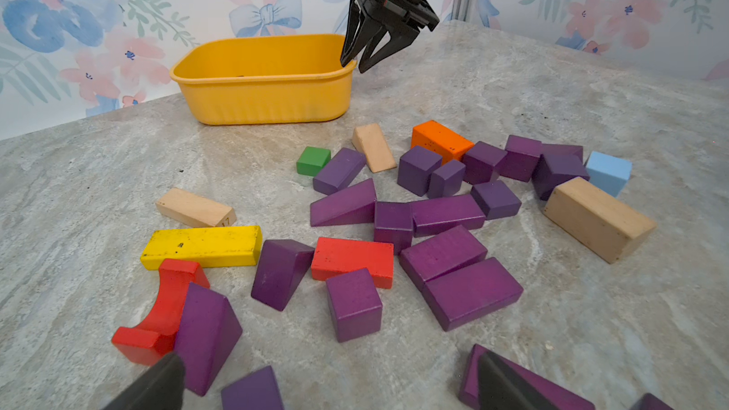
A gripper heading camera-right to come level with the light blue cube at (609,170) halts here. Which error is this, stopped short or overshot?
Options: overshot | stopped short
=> stopped short
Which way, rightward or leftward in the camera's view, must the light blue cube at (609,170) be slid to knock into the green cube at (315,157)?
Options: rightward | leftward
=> leftward
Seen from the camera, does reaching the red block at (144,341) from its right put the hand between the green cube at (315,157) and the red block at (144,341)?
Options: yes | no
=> yes
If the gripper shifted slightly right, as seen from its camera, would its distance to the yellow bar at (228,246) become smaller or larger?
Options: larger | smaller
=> larger
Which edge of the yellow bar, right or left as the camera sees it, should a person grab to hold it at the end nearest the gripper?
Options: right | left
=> right
